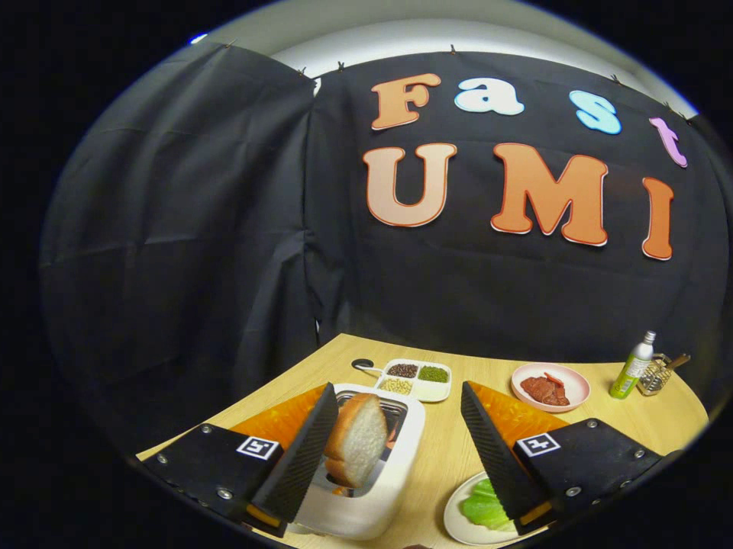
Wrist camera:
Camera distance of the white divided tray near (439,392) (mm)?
About 442 millimetres.
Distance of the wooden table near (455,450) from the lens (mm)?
It's about 284 millimetres away.
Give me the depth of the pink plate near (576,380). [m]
I'd estimate 0.383 metres.
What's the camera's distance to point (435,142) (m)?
About 0.667 metres.
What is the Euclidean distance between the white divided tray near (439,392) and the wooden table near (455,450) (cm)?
Around 16.5 centimetres, point to point.
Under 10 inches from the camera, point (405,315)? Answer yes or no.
no
